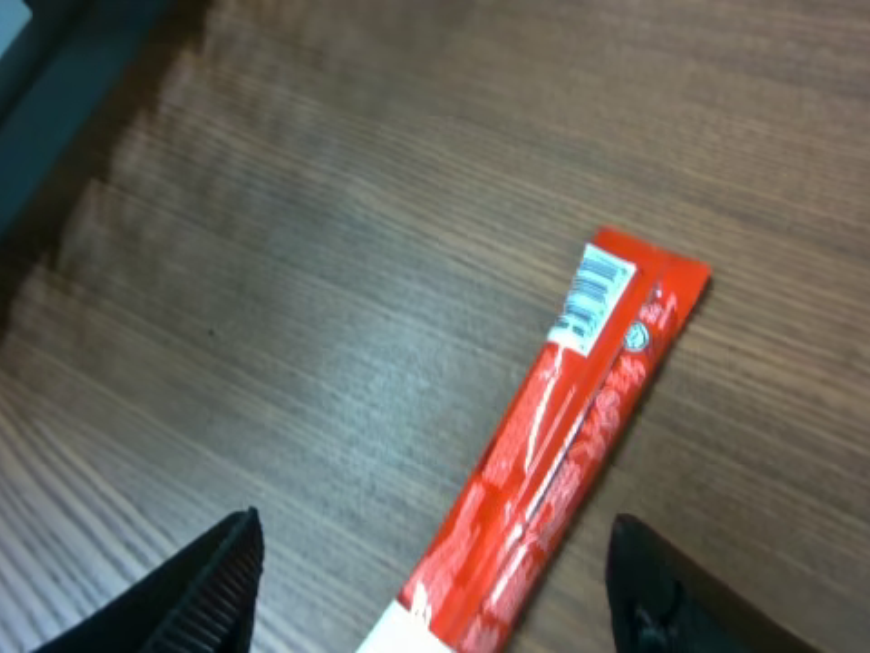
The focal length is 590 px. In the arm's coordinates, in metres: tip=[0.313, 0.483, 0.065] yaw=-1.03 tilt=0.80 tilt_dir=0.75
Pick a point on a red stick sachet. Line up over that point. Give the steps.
Red stick sachet: pixel (638, 287)
Spot straight below the gripper: (484, 541)
Gap right in the image: about 0.047 m
Gap up in the image: about 0.068 m
Image right, in the arm's axes = (cos(yaw), sin(yaw)) = (cos(-1.03), sin(-1.03)) = (0.515, -0.857)
Image up, in the arm's axes = (-sin(yaw), cos(yaw)) = (0.857, 0.515)
Move = gap right * image right + gap up * image up = 0.047 * (0.515, -0.857) + 0.068 * (0.857, 0.515) = (0.082, -0.005) m
New position = tip + move = (0.313, 0.483) + (0.082, -0.005) = (0.395, 0.478) m
Length of the move = sqrt(0.082^2 + (-0.005)^2) = 0.082 m
Lined up before moving (within 0.02 m)? 0.082 >= 0.02, so no
